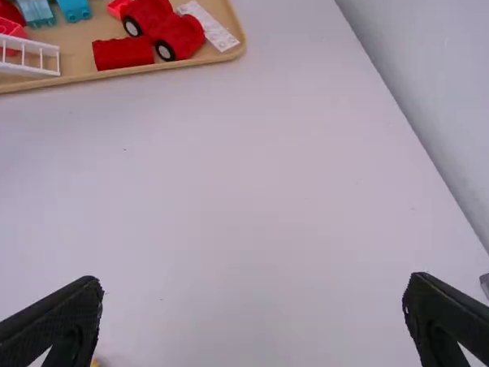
For the wooden tray at pixel <75, 37> to be centred across the width of the image, it must move to the right.
In the image, the sideways direction away from the white ladder for the gripper is right.
